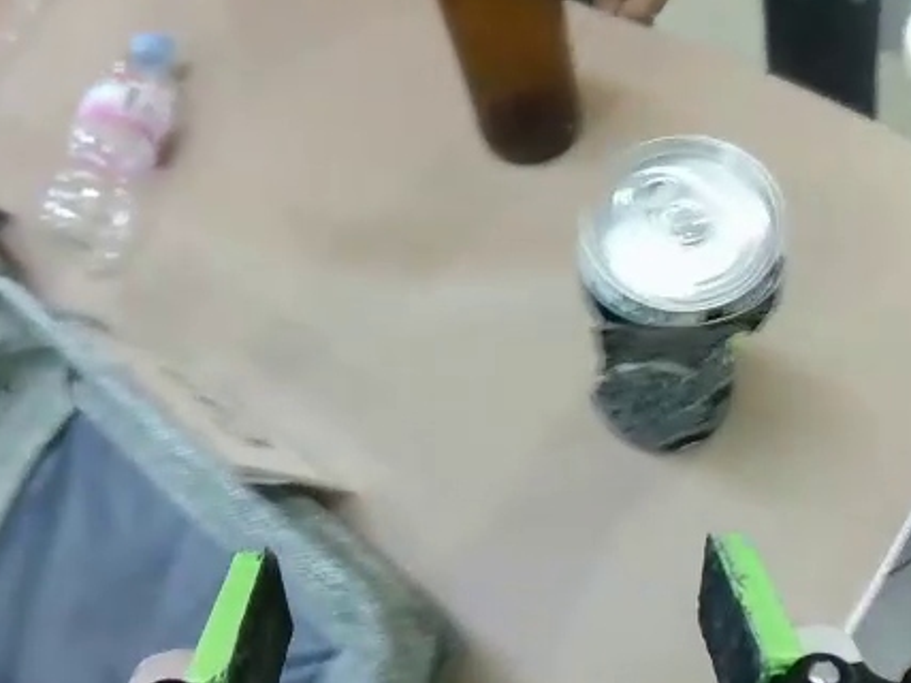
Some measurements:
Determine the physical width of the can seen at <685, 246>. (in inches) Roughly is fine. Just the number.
2
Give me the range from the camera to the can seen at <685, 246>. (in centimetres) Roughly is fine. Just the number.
20
